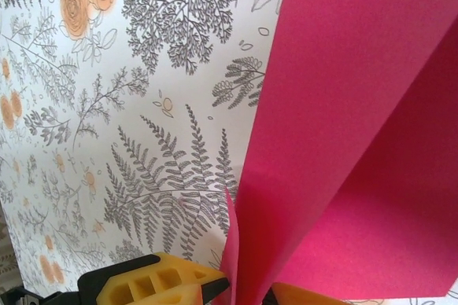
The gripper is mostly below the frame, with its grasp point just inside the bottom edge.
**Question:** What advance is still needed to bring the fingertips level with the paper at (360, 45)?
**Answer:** 4.3 cm or so.

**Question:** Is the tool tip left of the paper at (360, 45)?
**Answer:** yes

